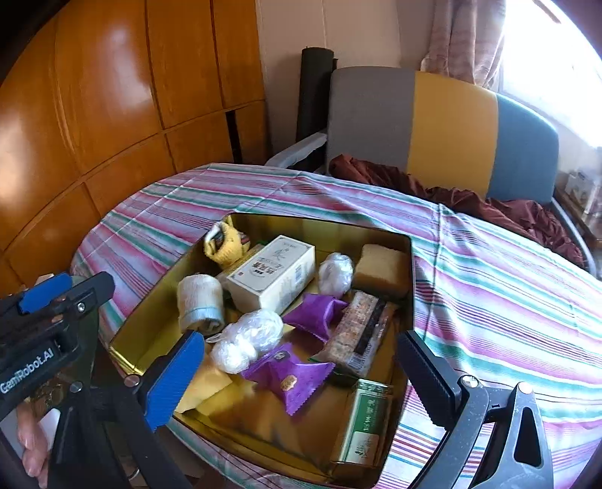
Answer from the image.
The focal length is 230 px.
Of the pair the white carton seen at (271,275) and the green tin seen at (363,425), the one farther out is the white carton.
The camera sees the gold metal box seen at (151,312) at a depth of 22.8 centimeters.
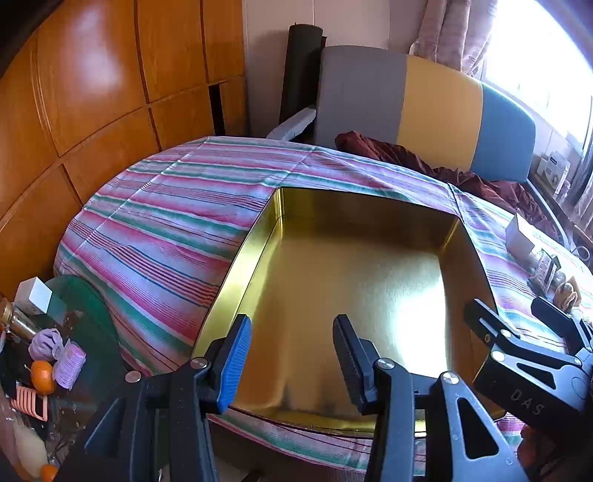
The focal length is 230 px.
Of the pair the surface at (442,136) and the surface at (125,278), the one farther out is the surface at (442,136).
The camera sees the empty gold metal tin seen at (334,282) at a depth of 25.8 centimeters.
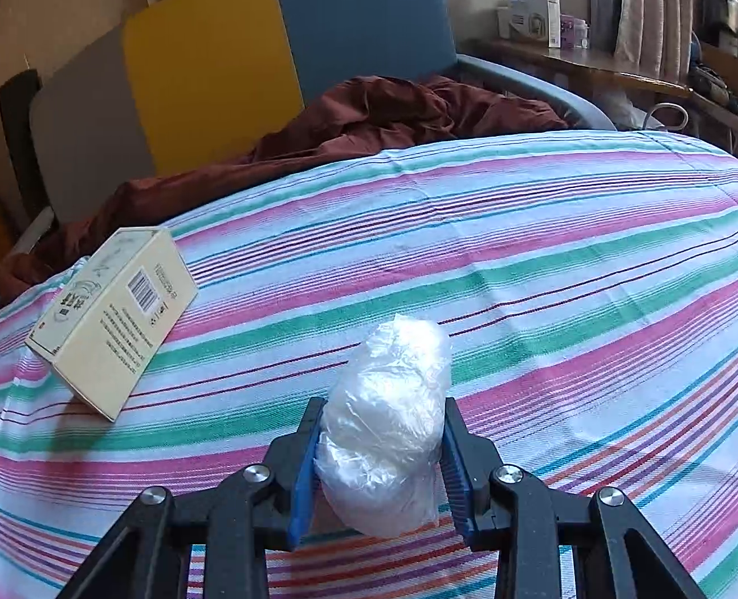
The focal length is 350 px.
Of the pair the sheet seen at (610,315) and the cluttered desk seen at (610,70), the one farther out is the cluttered desk.
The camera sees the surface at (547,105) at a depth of 41.0 centimeters.
